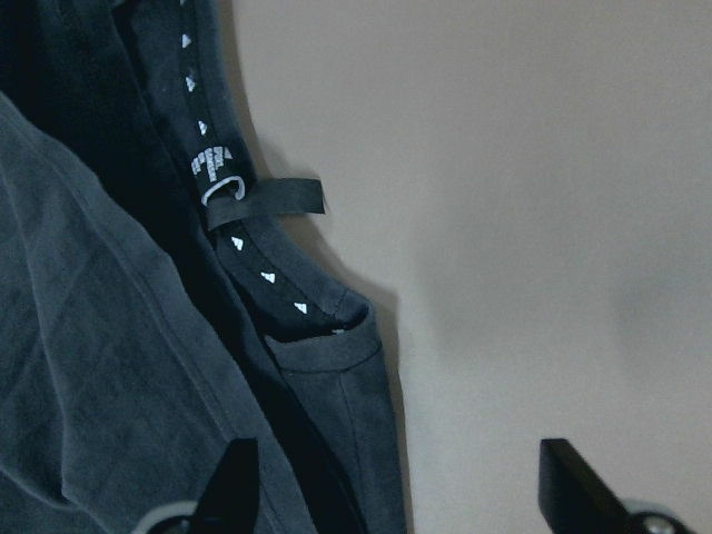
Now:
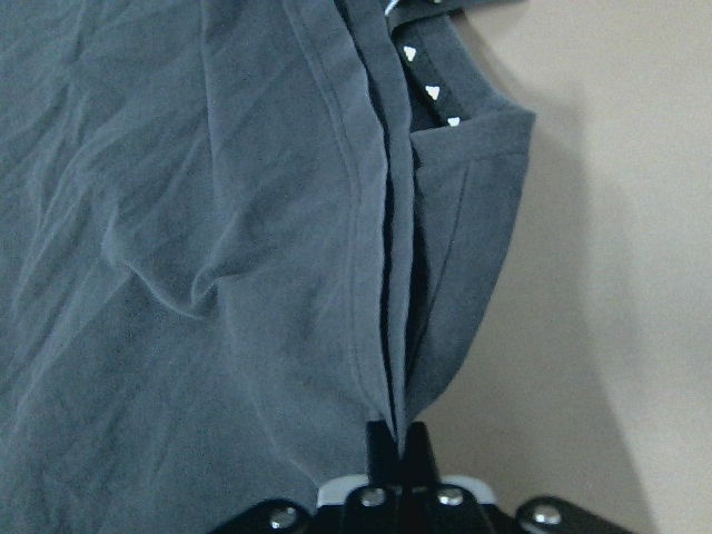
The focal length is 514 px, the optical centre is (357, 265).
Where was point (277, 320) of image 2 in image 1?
out of view
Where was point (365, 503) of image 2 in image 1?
on the gripper
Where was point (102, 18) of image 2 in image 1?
out of view
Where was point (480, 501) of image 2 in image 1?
on the gripper
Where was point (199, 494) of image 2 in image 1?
out of view
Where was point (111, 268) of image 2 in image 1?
out of view
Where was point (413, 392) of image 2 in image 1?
out of view
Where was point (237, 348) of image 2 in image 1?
out of view
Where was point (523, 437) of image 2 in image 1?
out of view
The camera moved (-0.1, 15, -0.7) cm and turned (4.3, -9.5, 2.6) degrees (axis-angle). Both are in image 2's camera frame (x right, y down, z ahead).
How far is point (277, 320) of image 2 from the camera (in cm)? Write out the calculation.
Same point in image 1: out of view, so can't triangulate
Depth by eye ≈ 19.7 cm
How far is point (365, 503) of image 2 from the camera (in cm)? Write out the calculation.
Same point in image 1: it moves with the camera, so can't triangulate
Depth by eye ≈ 10.3 cm
